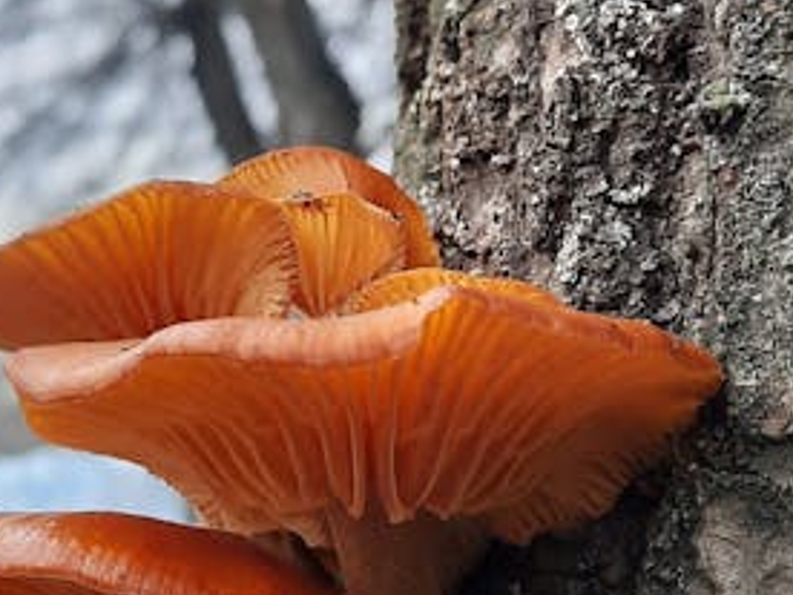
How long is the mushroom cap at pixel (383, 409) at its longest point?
57 mm
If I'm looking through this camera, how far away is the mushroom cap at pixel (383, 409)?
167 mm
